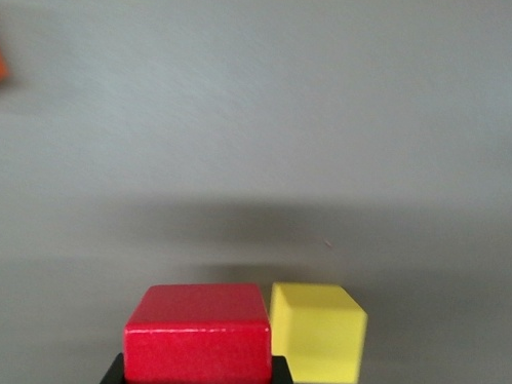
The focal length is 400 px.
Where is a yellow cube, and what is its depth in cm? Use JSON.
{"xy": [318, 334], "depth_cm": 24.2}
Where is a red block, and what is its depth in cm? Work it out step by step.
Position in the image: (197, 370)
Endpoints: (124, 371), (271, 369)
Span in the image = sqrt((271 - 124)^2 + (371 - 369)^2) = 147 px
Real span: about 5.0 cm
Depth = focal length * real span / span in the image = 400 * 5.0 / 147 = 13.6 cm
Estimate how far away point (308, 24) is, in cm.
25.5
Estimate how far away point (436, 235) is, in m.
0.28
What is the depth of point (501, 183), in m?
0.28
